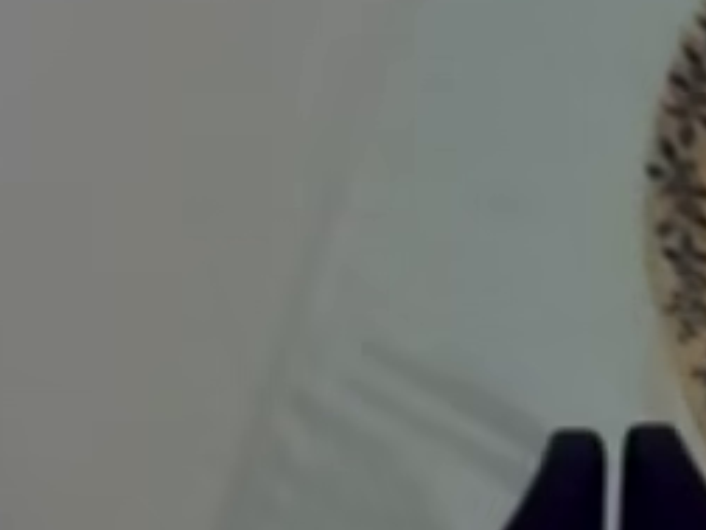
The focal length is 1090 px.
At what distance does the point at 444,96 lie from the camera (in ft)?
1.762

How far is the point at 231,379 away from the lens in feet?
1.861

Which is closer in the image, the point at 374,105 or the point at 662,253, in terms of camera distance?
the point at 662,253

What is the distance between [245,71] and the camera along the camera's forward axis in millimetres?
524

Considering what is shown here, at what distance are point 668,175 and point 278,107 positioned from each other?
202 mm

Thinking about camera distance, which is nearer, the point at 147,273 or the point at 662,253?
the point at 662,253

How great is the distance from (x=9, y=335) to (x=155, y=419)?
0.094 meters

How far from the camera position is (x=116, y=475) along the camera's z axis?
53.5 centimetres

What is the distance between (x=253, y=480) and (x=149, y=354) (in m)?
0.096

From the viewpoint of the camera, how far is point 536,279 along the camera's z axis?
491 millimetres

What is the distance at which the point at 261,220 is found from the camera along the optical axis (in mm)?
555

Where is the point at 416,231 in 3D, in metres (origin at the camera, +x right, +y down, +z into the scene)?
(0.032, -0.017, 0.542)

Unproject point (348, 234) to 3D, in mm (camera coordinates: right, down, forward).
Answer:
(-2, -16, 573)

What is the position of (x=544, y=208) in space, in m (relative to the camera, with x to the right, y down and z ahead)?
(0.088, -0.026, 0.492)

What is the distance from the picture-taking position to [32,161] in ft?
1.552

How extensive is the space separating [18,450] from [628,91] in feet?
1.088

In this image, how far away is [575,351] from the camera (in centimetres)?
47.2

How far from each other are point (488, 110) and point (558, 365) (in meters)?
0.129

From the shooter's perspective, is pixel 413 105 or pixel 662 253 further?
pixel 413 105

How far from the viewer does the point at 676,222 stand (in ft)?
1.433

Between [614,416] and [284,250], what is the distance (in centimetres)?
19.9
